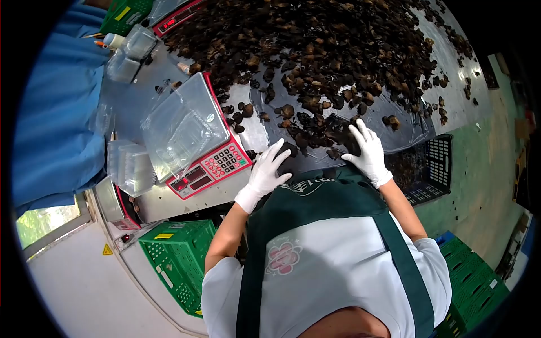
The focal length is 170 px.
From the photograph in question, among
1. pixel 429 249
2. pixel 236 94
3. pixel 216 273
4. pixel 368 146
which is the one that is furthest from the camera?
pixel 236 94

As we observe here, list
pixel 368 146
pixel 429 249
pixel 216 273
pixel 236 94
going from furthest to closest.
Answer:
1. pixel 236 94
2. pixel 368 146
3. pixel 216 273
4. pixel 429 249

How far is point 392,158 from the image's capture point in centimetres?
89.2

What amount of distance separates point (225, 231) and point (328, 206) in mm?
273

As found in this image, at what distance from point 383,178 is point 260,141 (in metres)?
0.351

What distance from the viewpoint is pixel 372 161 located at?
36.3cm

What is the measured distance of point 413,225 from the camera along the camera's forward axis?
31.0 centimetres

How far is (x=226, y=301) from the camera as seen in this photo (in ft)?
0.618

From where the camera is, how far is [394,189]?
350 millimetres

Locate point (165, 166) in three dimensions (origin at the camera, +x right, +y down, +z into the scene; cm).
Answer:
(-33.6, -1.9, 44.8)

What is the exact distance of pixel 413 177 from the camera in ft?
2.863

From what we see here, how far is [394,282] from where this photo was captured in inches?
5.64

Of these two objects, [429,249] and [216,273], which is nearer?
[429,249]

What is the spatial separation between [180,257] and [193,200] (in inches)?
21.79

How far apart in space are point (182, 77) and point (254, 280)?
63.3 cm

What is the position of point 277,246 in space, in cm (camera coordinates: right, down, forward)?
(0.1, 10.3, 22.8)

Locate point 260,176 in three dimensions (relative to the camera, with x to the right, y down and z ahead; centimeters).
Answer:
(-4.1, 0.9, 43.1)

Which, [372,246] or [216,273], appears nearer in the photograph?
[372,246]

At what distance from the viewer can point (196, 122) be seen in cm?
40.7

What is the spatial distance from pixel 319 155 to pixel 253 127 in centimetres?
21.0

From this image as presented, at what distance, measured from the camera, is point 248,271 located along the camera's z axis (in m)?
0.217

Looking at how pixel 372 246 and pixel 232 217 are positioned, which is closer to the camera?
pixel 372 246

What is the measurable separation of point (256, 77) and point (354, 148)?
367 millimetres
